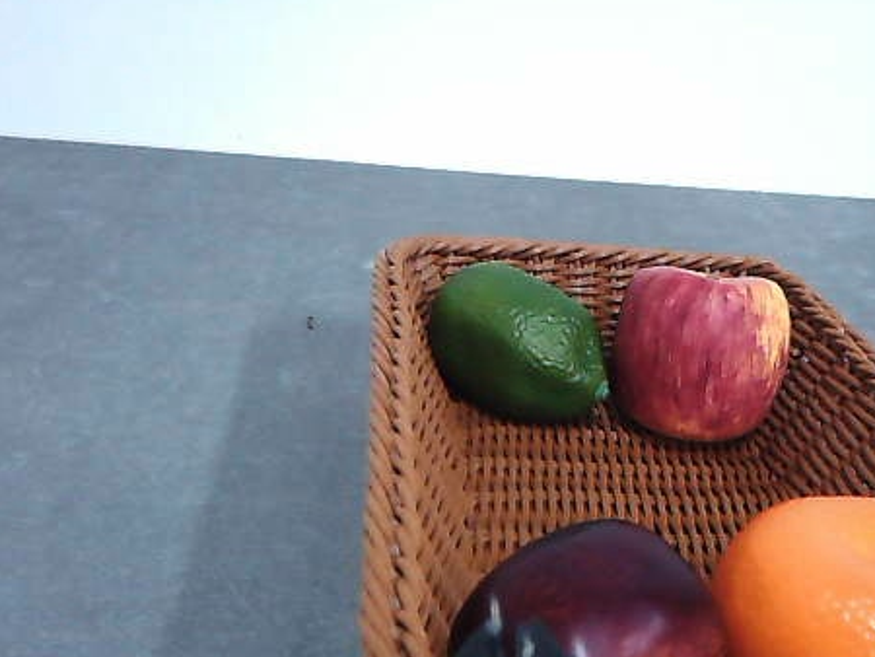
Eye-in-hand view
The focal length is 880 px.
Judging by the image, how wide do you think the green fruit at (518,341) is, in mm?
81 millimetres
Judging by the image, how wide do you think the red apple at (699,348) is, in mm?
67 millimetres
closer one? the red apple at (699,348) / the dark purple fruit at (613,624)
the dark purple fruit
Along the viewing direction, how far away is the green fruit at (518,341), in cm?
34.6 centimetres
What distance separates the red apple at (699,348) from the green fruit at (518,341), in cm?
7.0 centimetres
